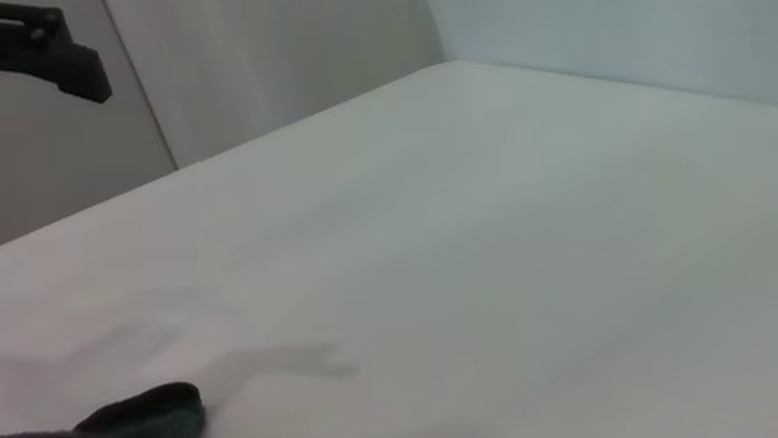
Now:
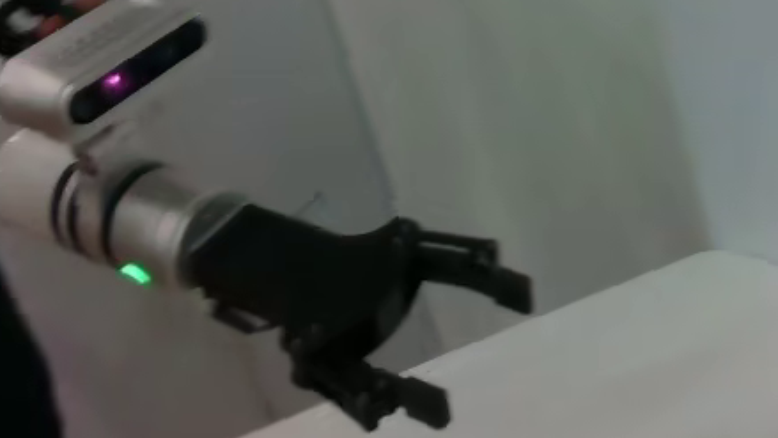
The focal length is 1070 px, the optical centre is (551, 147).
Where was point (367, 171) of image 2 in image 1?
[101, 29]
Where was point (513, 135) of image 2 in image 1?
out of view
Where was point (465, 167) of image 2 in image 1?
[204, 14]
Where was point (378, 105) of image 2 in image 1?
out of view
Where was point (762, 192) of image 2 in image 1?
out of view
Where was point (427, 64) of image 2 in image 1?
out of view
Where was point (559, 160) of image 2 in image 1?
out of view
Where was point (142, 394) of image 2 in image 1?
out of view
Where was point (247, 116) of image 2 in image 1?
out of view
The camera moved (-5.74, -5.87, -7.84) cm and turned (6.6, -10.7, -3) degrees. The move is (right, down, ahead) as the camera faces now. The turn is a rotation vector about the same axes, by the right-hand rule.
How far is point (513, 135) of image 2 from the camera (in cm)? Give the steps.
Same point in image 1: out of view, so can't triangulate
Depth ≈ 153.2 cm
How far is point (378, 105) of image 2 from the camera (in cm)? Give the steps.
Same point in image 1: out of view, so can't triangulate
Depth ≈ 203.5 cm
